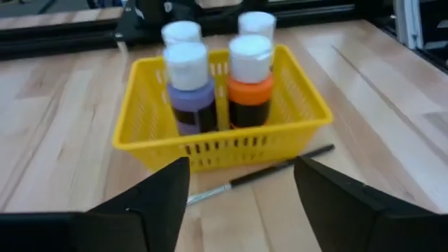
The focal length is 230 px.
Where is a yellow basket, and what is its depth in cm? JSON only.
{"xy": [151, 143], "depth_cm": 15.0}
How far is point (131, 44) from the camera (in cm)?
35.7
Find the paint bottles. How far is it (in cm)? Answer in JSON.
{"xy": [249, 88], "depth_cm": 15.2}
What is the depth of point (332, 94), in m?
0.266
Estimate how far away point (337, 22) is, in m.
0.402
